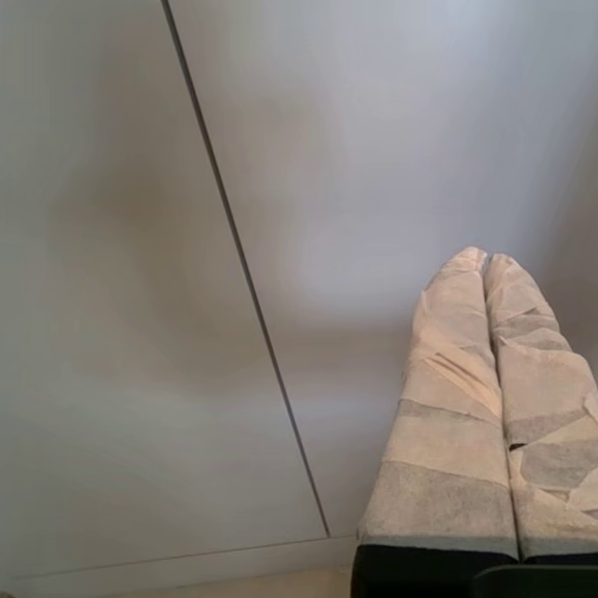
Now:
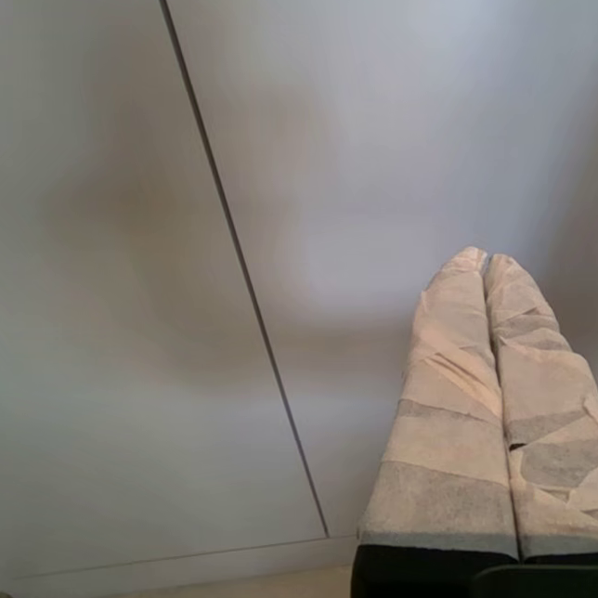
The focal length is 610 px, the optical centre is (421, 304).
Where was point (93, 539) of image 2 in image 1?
[94, 540]
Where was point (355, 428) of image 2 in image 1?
[355, 428]
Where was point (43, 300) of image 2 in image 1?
[44, 300]
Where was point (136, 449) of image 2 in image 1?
[137, 449]
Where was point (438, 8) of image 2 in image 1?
[437, 9]
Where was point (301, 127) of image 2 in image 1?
[301, 127]
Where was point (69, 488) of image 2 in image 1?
[70, 489]
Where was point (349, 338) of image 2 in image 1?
[349, 338]
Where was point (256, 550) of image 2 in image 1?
[257, 550]
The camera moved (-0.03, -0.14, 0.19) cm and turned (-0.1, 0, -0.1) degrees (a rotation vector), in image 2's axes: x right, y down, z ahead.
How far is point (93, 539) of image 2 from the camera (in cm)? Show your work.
Match in image 1: (94, 540)
Lens distortion: small
With the camera's turn undone = (94, 540) rotated by (0.1, 0, 0.1) degrees = (94, 538)
Shift in x = 94 - 93 = 1 px, too small to triangulate
Depth by eye ≈ 79.3 cm
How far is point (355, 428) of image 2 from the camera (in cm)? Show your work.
Match in image 1: (355, 428)
Lens distortion: small
With the camera's turn undone = (355, 428) rotated by (0.1, 0, 0.1) degrees = (355, 427)
Shift in y = 427 - 428 = -1 px, too small to triangulate
Depth by eye ≈ 70.3 cm
